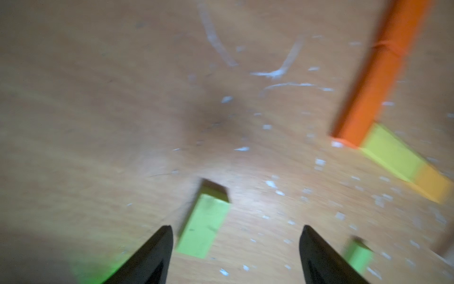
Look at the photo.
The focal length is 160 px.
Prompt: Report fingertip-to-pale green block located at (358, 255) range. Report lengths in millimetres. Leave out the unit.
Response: 204

